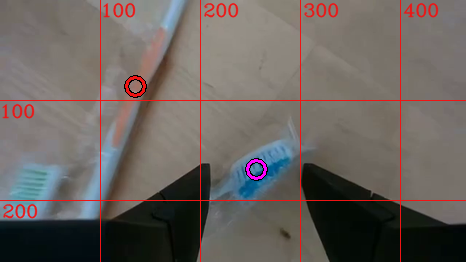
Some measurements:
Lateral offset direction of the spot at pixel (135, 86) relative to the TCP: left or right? Left.
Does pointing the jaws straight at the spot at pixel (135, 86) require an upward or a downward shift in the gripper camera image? Up.
